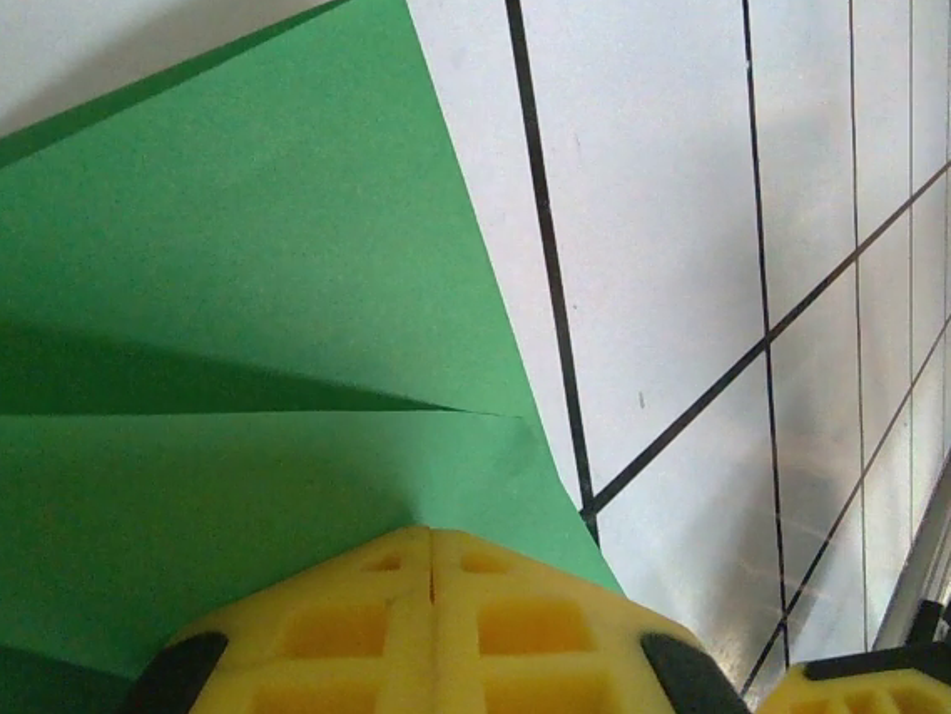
Aligning with the green sheet near (199, 348). Lateral correction? Vertical correction?
[1] right by 24 mm and up by 39 mm
[2] left by 24 mm and down by 39 mm
[3] left by 24 mm and up by 39 mm
[4] right by 24 mm and down by 39 mm
3
